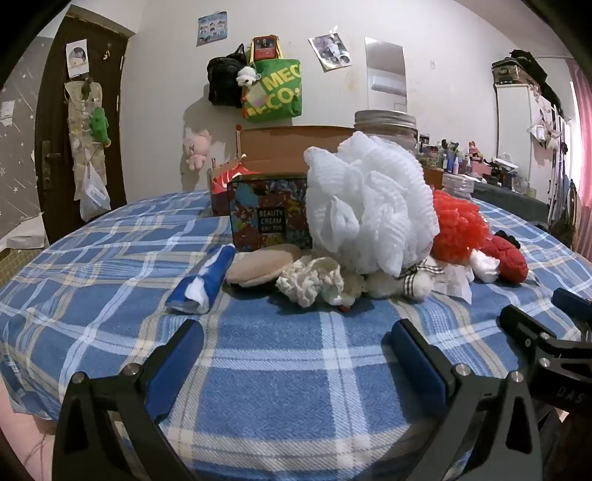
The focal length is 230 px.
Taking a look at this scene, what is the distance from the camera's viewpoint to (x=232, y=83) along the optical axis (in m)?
0.92

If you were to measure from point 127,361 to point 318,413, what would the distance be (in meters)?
0.10

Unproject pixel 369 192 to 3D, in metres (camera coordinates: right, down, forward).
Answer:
(0.038, -0.034, 0.111)

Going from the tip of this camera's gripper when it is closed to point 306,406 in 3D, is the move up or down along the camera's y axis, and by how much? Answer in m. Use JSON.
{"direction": "down", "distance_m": 0.024}

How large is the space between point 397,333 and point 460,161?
5.279ft

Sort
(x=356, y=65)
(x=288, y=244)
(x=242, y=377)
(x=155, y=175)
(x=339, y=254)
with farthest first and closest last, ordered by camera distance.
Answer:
(x=155, y=175) → (x=356, y=65) → (x=288, y=244) → (x=339, y=254) → (x=242, y=377)

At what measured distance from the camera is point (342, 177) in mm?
120

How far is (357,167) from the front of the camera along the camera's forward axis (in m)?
0.12

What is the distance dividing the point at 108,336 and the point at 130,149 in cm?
174.6

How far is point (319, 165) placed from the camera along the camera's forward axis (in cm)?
12.7

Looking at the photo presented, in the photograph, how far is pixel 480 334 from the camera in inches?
3.85

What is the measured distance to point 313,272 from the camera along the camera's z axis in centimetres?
11.9

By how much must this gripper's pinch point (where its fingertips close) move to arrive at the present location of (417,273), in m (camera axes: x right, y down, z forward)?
(0.079, -0.024, 0.003)

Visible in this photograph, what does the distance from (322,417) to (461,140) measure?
2.00m

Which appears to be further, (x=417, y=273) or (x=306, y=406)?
(x=417, y=273)

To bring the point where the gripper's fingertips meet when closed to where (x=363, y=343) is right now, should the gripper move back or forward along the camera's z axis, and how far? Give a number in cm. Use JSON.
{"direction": "back", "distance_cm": 2.6}

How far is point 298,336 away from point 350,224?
62 millimetres

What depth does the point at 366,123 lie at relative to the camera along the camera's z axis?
0.15 metres

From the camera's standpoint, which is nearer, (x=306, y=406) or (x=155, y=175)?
(x=306, y=406)

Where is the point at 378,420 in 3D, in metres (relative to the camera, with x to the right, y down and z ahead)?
(0.031, 0.063, 0.066)

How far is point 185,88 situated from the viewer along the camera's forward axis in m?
1.04

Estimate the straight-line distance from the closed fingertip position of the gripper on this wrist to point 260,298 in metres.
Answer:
0.03

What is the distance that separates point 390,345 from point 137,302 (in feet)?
0.53

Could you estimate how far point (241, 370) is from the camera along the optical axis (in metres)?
0.09

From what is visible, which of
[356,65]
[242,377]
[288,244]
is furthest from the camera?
[356,65]

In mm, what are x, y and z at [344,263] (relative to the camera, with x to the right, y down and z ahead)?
(26, 4, 124)

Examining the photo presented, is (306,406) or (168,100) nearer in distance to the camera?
(306,406)
